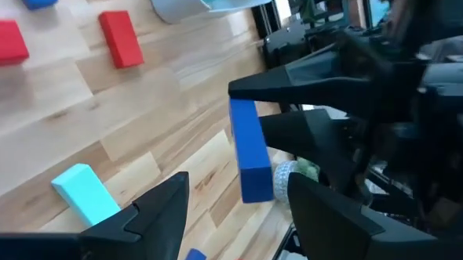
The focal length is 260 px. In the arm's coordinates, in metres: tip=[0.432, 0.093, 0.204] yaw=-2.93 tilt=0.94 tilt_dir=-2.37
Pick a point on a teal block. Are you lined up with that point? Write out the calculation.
Teal block: pixel (79, 186)
Going straight down, the gripper lands at: (75, 174)
Offset right in the image ~ 0.005 m
Offset up in the image ~ -0.012 m
Image right, in the arm's axes = (cos(yaw), sin(yaw)) = (cos(-2.93), sin(-2.93)) = (-0.978, -0.210)
Image up, in the arm's axes = (-sin(yaw), cos(yaw)) = (0.210, -0.978)
Move = offset right * image right + offset up * image up = 0.005 * (-0.978, -0.210) + (-0.012) * (0.210, -0.978) = (-0.007, 0.011) m
New position = tip + move = (0.432, 0.093) + (-0.007, 0.011) = (0.425, 0.104) m
Length of the move = sqrt((-0.007)**2 + 0.011**2) = 0.013 m
Lined up (within 0.02 m)? 0.013 < 0.02, so yes
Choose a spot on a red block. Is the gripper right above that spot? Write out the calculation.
Red block: pixel (116, 24)
Going straight down, the gripper lands at: (75, 174)
Offset right in the image ~ 0.035 m
Offset up in the image ~ 0.164 m
Image right, in the arm's axes = (cos(yaw), sin(yaw)) = (cos(-2.93), sin(-2.93)) = (-0.978, -0.210)
Image up, in the arm's axes = (-sin(yaw), cos(yaw)) = (0.210, -0.978)
Move = offset right * image right + offset up * image up = 0.035 * (-0.978, -0.210) + 0.164 * (0.210, -0.978) = (0.000, -0.168) m
New position = tip + move = (0.432, 0.093) + (0.000, -0.168) = (0.432, -0.075) m
Length of the move = sqrt(0.000**2 + (-0.168)**2) = 0.168 m
Lined up (within 0.02 m)? 0.168 >= 0.02, so no
